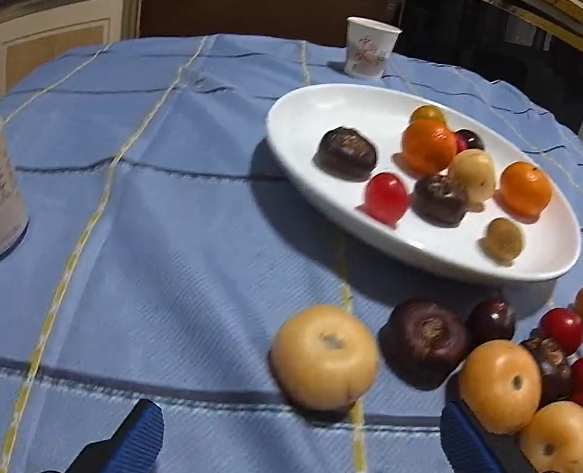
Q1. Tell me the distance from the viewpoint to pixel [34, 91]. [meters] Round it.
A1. 0.36 meters

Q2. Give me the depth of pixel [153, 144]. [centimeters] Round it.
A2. 29 centimeters

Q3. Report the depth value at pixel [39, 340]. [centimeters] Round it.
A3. 15 centimeters

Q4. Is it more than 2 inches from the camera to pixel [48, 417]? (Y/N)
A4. Y

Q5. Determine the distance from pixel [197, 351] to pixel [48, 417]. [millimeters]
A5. 76 millimeters

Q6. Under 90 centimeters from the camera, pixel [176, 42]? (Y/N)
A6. Y

